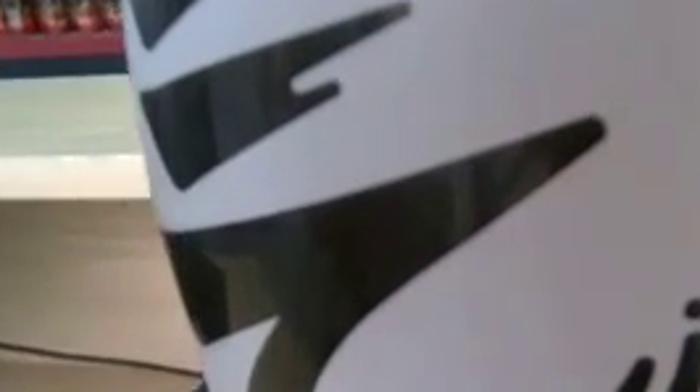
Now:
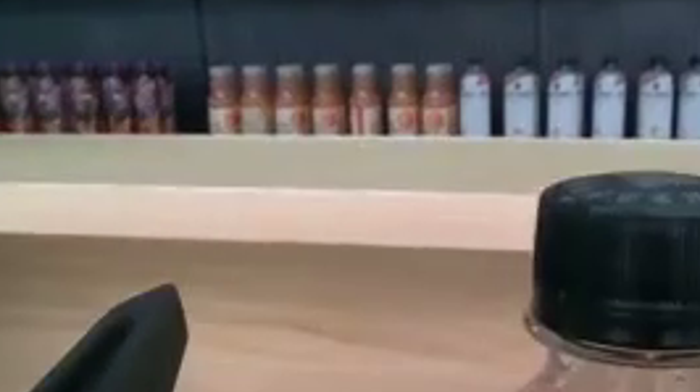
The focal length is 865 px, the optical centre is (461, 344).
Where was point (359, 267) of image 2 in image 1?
hidden
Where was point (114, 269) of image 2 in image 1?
hidden
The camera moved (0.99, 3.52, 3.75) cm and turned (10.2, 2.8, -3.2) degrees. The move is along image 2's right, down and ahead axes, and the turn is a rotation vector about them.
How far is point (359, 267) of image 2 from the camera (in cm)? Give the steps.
In image 1: hidden, so can't triangulate
Depth by eye ≈ 40.4 cm
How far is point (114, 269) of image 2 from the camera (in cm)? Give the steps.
In image 1: hidden, so can't triangulate
Depth by eye ≈ 42.8 cm
